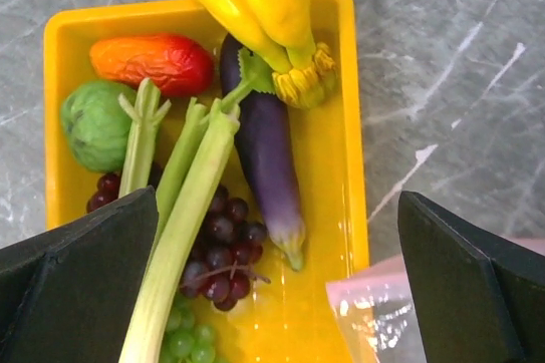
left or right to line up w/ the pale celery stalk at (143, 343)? Hmm, left.
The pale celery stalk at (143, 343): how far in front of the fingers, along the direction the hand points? Something like 0.7 centimeters.
